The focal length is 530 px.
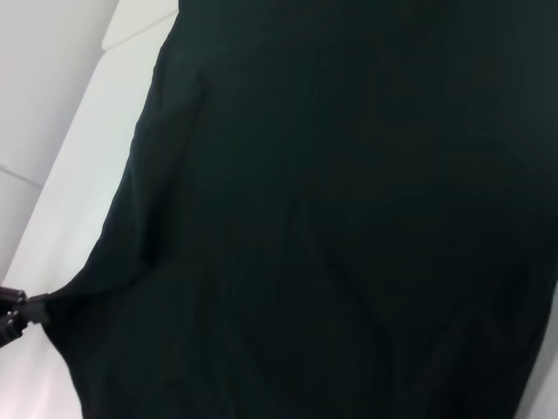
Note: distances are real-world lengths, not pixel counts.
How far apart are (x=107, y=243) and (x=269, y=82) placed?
218 millimetres

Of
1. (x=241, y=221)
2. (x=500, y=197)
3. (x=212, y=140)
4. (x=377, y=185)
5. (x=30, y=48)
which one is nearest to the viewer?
(x=500, y=197)

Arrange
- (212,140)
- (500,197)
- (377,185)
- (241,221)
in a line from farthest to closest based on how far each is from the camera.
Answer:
(212,140), (241,221), (377,185), (500,197)

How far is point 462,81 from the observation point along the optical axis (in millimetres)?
281

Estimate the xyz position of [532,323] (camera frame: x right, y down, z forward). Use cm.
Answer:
(10.2, 4.6, 22.0)

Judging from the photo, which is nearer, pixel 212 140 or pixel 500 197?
pixel 500 197

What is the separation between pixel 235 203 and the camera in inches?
15.25

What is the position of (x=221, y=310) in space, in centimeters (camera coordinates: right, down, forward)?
(-4.1, 6.6, 35.2)

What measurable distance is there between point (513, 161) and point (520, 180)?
0.010 meters

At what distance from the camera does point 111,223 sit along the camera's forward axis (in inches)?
20.10

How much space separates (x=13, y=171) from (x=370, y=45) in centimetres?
67.4

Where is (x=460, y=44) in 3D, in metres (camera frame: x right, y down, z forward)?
(0.096, -0.091, 0.289)

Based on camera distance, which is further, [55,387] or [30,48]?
[30,48]

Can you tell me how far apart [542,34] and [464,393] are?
0.571 feet

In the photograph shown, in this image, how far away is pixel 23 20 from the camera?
2.655 feet

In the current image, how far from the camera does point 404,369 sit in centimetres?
24.5

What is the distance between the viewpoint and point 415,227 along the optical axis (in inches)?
10.59

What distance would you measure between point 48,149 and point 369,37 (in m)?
0.663

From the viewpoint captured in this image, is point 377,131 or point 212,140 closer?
point 377,131

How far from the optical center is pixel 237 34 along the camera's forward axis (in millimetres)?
491

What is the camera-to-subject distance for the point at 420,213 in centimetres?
27.0

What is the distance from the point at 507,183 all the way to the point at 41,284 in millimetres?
562

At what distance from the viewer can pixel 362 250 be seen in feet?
0.945
